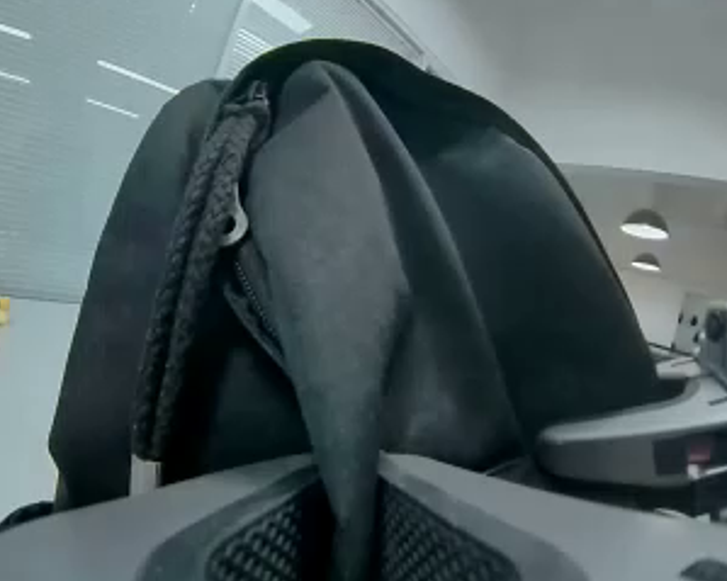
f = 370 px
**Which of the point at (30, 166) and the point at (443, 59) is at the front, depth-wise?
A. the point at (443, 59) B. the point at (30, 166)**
B.

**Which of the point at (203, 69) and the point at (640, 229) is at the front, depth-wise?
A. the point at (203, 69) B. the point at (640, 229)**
A.

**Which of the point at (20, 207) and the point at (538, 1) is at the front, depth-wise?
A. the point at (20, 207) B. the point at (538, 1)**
A.

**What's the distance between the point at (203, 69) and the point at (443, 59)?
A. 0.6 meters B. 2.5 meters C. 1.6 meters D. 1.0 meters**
C.

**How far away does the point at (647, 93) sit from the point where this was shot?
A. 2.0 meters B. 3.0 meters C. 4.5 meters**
A.

